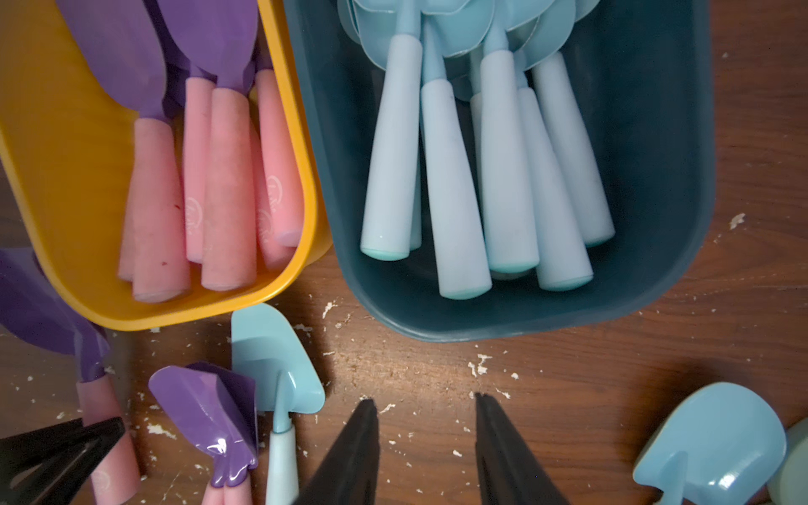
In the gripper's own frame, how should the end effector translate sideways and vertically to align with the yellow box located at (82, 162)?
It's 9 in left and 2 in up.
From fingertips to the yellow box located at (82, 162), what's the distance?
My estimate: 11 in.
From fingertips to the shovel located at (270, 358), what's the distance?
My estimate: 6 in.
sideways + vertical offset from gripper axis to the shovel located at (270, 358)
You'd move 4 in left and 3 in down.
